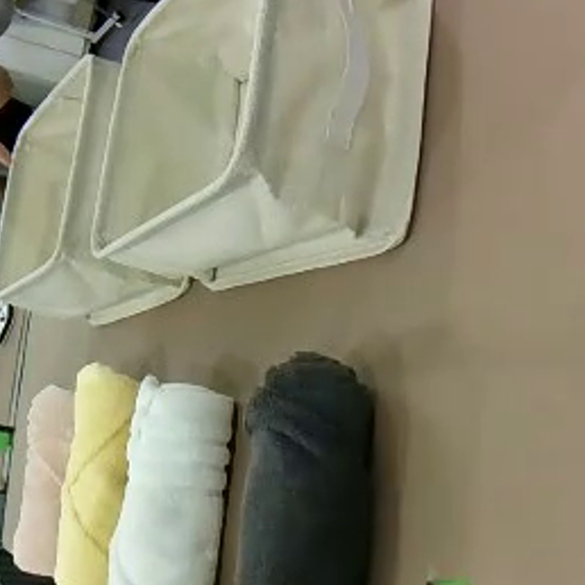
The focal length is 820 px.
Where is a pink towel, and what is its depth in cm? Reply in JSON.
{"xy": [51, 416], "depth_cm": 92.2}
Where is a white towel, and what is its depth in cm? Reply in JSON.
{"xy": [171, 522], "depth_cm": 62.4}
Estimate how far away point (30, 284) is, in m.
0.830
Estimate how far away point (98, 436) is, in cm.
77.7
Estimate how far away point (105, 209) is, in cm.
69.4
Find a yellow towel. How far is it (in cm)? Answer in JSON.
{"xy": [105, 393], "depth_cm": 78.6}
